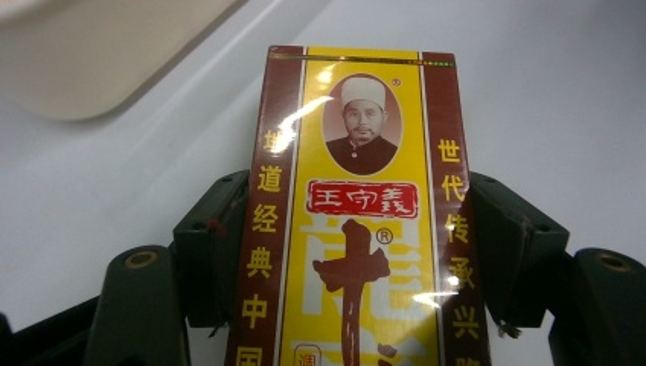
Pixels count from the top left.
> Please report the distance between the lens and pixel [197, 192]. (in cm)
Estimated at 11.3 cm.
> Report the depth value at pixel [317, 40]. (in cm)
14.3 cm from the camera.
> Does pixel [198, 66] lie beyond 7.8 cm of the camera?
yep
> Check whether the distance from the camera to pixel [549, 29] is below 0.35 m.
yep
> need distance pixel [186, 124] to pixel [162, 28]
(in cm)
approx 3.4 cm
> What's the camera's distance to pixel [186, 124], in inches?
About 4.9 in.
